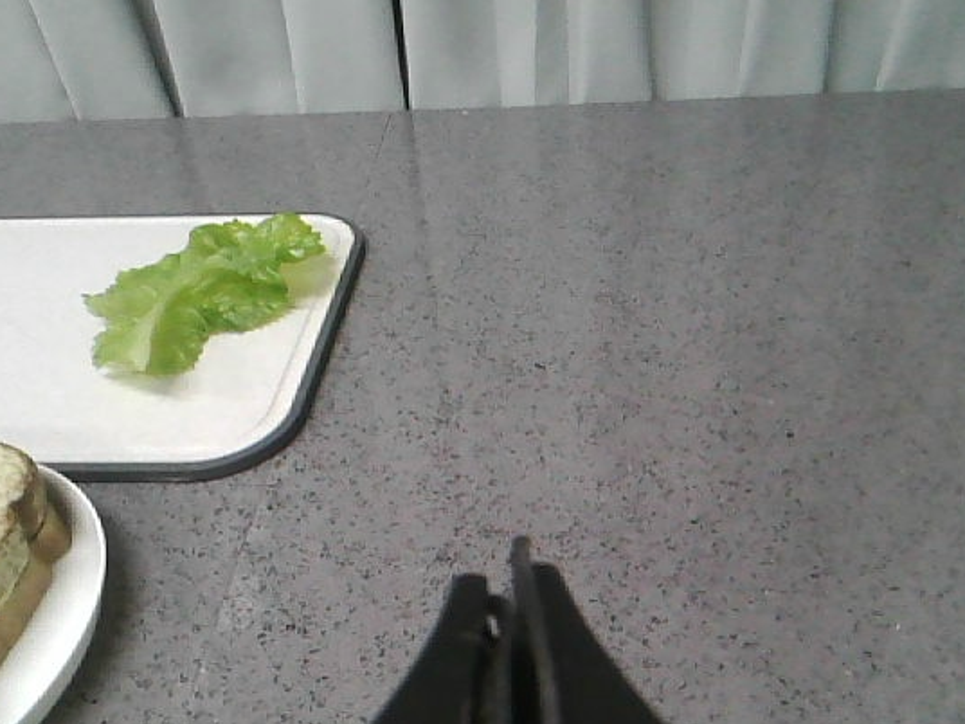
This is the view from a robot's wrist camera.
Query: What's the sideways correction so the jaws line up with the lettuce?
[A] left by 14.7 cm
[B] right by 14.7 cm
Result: [A]
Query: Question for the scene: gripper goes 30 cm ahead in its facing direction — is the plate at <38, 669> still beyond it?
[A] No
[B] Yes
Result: [A]
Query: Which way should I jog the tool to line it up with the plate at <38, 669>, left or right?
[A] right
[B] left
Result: [B]
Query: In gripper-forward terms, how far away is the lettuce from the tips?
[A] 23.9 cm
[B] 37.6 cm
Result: [B]
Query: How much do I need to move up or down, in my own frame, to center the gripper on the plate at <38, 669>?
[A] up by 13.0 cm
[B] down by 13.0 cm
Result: [B]
